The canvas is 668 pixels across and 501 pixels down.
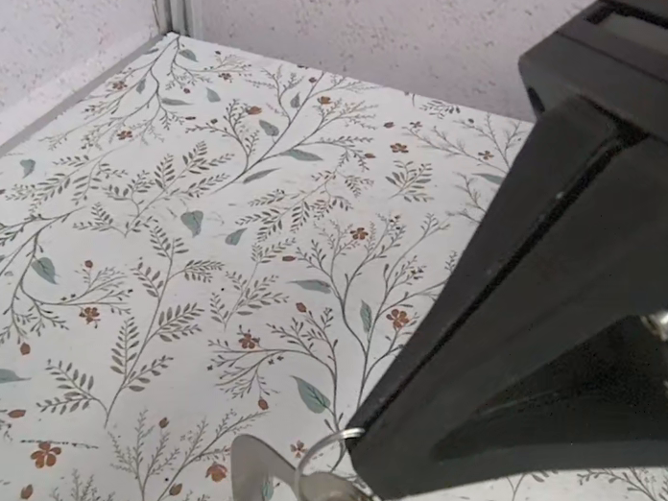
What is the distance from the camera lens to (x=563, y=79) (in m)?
0.139

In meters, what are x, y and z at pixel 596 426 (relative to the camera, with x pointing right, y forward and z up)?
(0.054, 0.134, -0.035)

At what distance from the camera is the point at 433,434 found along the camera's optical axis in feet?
0.416

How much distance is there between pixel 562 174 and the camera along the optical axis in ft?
0.406

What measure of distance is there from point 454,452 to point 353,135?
51.3 cm

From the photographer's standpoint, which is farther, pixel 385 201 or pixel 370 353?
pixel 385 201

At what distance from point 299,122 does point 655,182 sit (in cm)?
55.2

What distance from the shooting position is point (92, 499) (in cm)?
33.7

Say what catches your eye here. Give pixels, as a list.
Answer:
- wire ring (332, 439)

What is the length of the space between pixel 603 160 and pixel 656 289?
2.5 cm

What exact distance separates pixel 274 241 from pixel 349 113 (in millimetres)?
201

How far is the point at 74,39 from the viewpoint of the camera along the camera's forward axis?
0.697 m

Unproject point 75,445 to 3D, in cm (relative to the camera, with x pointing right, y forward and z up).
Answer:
(-15.2, 36.0, -10.7)

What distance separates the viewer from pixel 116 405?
15.10 inches

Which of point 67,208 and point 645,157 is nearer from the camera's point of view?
point 645,157

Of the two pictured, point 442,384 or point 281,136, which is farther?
point 281,136

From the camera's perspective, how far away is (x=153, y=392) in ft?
1.291

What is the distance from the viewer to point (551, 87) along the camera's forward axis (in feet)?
0.477
